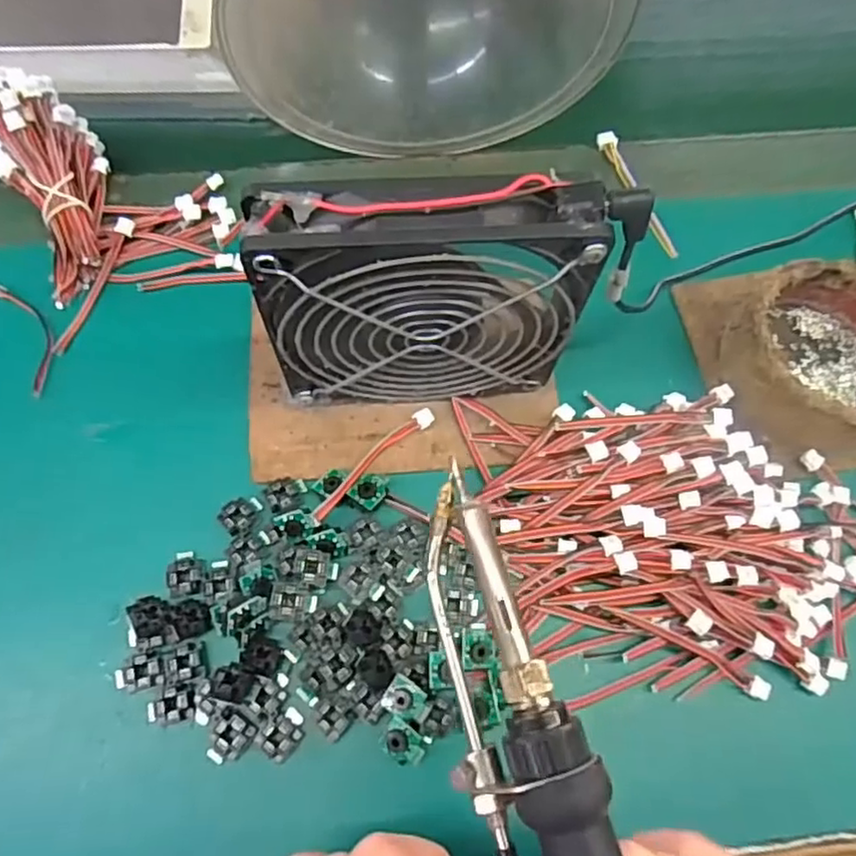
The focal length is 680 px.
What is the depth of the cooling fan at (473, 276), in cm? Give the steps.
Edges: (240, 245), (647, 230)
True size ≈ 16.1 cm
Apparent size = sqrt((647 - 240)^2 + (245 - 230)^2) = 407 px
Depth = focal length * true size / apparent size = 680 * 16.1 / 407 = 26.9 cm
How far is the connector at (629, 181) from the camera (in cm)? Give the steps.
Edges: (603, 131), (671, 259)
True size ≈ 8.0 cm
Apparent size = sqrt((671 - 603)^2 + (259 - 131)^2) = 145 px
Depth = focal length * true size / apparent size = 680 * 8.0 / 145 = 37.5 cm
